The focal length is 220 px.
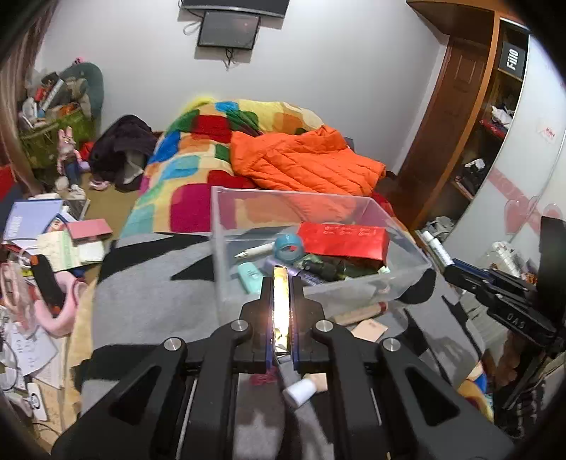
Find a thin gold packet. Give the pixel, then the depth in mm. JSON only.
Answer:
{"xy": [281, 301], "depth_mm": 102}

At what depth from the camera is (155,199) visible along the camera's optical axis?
0.459 m

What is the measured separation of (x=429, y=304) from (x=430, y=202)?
137.6cm

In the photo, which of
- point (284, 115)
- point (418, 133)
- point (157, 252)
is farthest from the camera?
point (418, 133)

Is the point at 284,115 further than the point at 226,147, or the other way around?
the point at 284,115

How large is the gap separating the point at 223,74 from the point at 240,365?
1751 millimetres

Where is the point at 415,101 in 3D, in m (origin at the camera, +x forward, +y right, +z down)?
(1.761, 1.462, -1.396)

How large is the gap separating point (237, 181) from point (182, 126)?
37.8cm

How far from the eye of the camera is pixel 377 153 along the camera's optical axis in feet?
7.151

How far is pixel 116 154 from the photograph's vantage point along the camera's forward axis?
25.25 inches

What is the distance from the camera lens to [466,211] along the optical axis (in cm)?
104.5

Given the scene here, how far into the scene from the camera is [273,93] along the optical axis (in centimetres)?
149.6

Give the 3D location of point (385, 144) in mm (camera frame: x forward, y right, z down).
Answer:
(2115, 1151, -945)

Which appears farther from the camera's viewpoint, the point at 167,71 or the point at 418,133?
the point at 418,133

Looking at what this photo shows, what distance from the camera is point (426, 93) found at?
1675mm

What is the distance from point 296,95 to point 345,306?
5.830 ft

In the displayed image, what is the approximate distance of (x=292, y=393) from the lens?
0.459 ft

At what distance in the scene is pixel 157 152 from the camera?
0.657m
